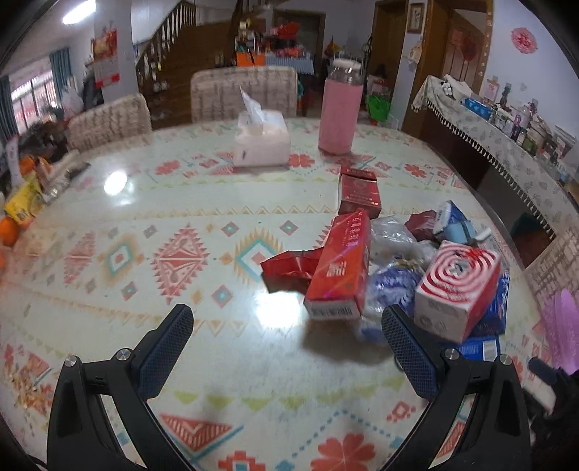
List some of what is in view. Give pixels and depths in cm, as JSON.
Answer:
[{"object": "tissue pack", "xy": [262, 139], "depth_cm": 32.4}, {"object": "crumpled red wrapper", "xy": [289, 267], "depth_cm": 21.3}, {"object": "pink bottle", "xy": [339, 112], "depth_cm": 33.8}, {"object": "red-and-white spiral-printed box", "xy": [458, 286], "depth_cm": 13.2}, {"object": "patterned table", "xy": [144, 253], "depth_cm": 23.5}, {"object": "long red carton", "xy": [338, 267], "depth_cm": 17.1}]

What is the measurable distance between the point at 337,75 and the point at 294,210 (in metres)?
0.25

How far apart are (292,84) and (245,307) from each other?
0.81 metres

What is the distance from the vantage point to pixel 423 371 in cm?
6.1

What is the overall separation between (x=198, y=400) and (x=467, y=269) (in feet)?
0.82

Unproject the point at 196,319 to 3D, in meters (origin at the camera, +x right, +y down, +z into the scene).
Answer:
(-0.088, 0.075, 0.190)

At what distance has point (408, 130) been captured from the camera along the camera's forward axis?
215.3cm

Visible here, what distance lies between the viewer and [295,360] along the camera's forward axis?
0.17 meters

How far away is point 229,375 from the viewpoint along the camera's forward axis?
16.0cm

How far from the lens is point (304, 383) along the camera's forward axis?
6.27 inches

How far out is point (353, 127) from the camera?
0.37m

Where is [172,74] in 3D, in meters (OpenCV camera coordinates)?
(-1.735, -2.498, 2.297)

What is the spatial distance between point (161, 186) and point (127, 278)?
178 mm

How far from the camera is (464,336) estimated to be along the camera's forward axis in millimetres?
123

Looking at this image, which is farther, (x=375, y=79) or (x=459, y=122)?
(x=375, y=79)

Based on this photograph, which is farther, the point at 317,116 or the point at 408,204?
the point at 317,116

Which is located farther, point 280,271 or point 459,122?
point 459,122

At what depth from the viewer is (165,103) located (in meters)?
2.41
